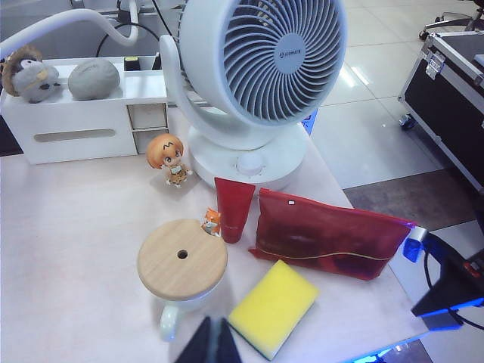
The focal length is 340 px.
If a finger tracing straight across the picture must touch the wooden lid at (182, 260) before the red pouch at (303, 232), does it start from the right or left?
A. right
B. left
B. left

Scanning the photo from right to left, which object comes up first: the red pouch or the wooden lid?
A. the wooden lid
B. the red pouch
B. the red pouch

